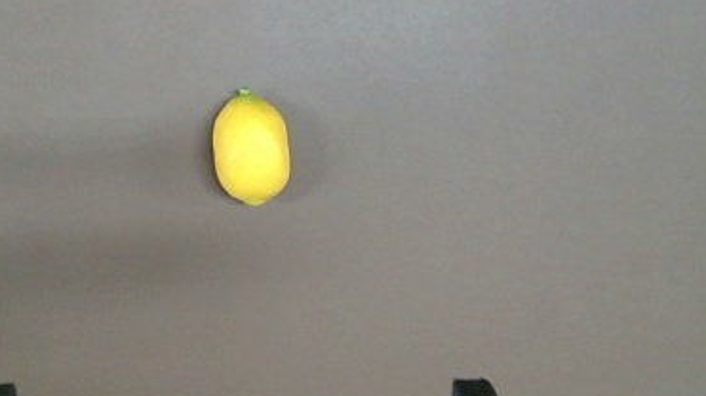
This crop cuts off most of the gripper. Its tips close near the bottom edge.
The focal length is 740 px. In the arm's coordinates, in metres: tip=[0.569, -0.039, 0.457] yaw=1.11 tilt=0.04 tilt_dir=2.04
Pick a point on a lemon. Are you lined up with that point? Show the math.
Lemon: pixel (250, 128)
Spot straight below the gripper: (254, 158)
Gap right in the image: about -0.002 m
Gap up in the image: about 0.022 m
Image right, in the arm's axes = (cos(yaw), sin(yaw)) = (cos(1.11), sin(1.11)) = (0.445, 0.896)
Image up, in the arm's axes = (-sin(yaw), cos(yaw)) = (-0.896, 0.445)
Move = gap right * image right + gap up * image up = -0.002 * (0.445, 0.896) + 0.022 * (-0.896, 0.445) = (-0.021, 0.008) m
New position = tip + move = (0.569, -0.039) + (-0.021, 0.008) = (0.548, -0.031) m
Distance to move = sqrt((-0.021)^2 + 0.008^2) = 0.022 m
Lined up (within 0.02 m)? 0.022 >= 0.02, so no
